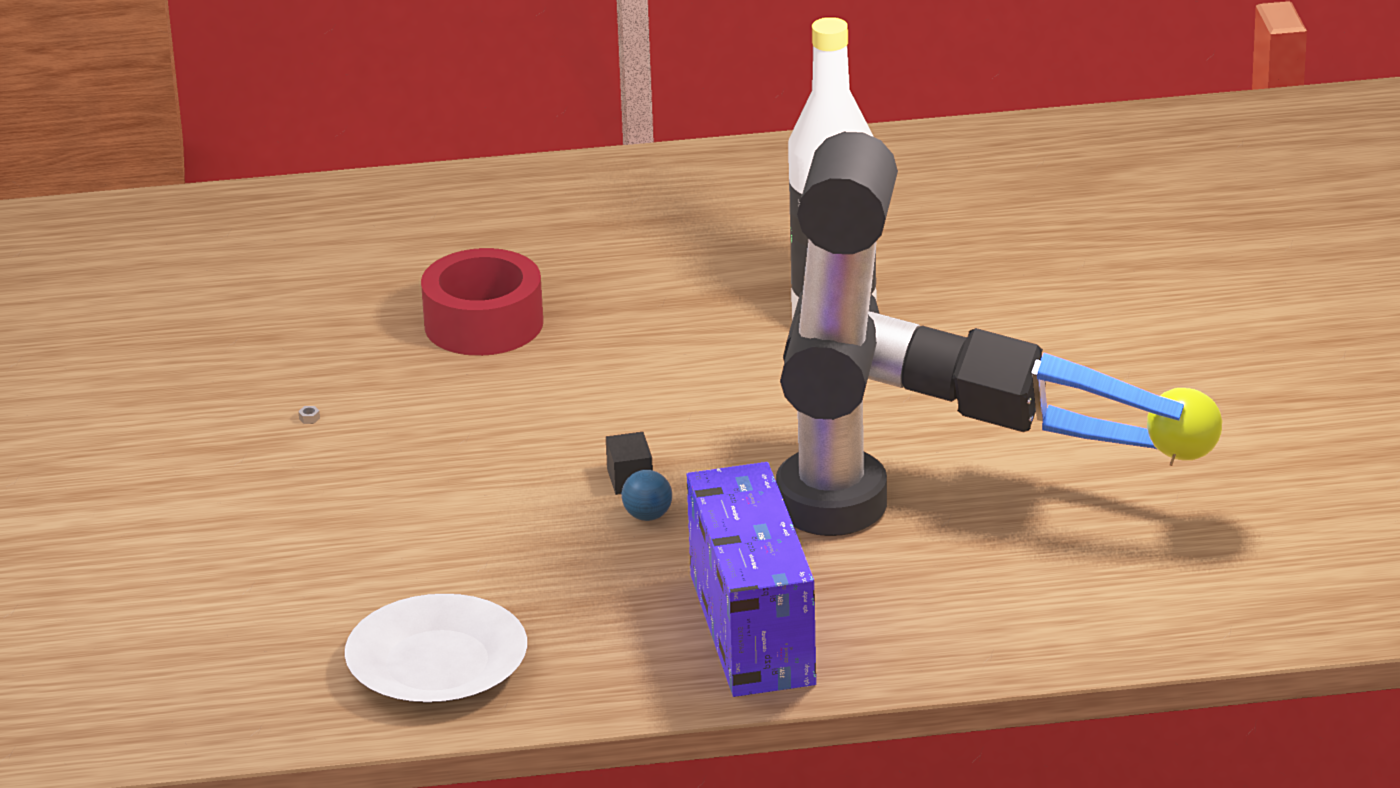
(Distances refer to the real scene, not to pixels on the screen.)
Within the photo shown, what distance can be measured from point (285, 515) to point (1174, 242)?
892 millimetres

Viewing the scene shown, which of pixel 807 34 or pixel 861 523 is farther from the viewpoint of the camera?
pixel 807 34

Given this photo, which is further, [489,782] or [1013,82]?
[1013,82]

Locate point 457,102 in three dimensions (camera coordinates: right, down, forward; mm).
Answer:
(-328, -395, 5736)

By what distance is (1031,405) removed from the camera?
3.498m

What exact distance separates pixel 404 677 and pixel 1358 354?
0.935 m

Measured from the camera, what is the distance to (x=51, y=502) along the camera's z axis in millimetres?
3611

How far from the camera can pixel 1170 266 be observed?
388.3cm

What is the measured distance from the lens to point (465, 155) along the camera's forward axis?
5.612m

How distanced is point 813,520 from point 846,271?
0.769ft

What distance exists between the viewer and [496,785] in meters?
4.469

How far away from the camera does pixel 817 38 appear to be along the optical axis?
3.651 m

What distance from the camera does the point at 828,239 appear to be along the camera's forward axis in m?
3.383

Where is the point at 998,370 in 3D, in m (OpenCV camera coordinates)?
(0.245, -0.019, 3.472)

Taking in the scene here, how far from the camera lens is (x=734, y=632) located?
331.5cm

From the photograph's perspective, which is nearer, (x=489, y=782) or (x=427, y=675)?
(x=427, y=675)

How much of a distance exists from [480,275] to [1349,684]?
36.47 inches

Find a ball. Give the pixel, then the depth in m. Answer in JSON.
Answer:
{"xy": [647, 495], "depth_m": 3.533}
